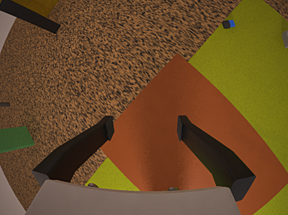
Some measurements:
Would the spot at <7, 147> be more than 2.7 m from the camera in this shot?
Nope.
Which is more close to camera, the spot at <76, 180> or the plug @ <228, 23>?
The plug @ <228, 23>.
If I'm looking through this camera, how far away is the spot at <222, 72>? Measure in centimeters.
33.8 cm.
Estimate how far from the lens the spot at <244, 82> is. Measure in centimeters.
32.0 cm.
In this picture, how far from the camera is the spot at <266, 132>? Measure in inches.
11.8 in.
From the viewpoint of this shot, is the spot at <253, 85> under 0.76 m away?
Yep.
